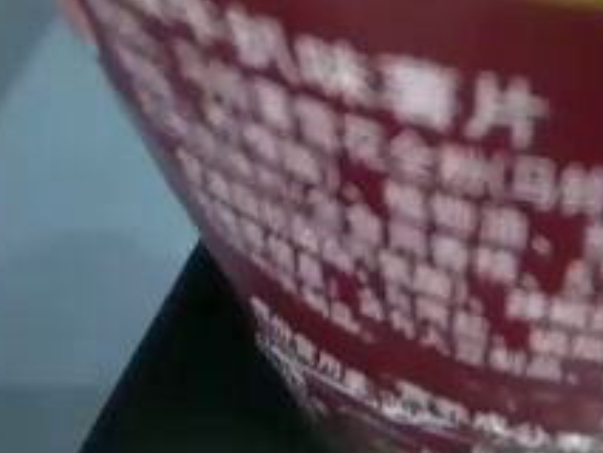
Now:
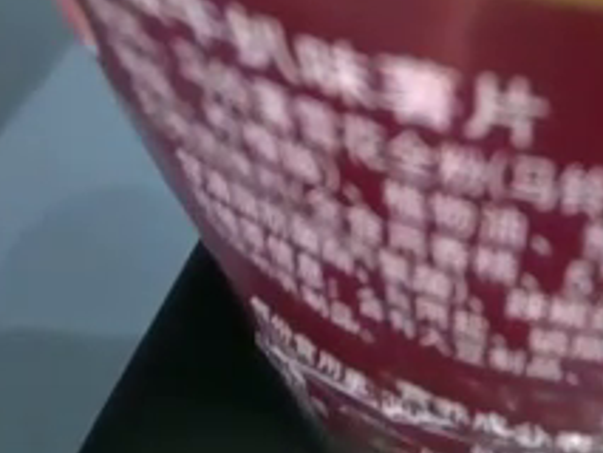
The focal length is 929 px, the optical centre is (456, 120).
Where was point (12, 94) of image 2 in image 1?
out of view
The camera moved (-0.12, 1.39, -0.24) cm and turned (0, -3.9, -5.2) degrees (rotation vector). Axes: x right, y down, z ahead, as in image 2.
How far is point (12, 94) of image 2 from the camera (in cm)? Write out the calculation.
Same point in image 1: out of view, so can't triangulate
Estimated depth: about 32.9 cm
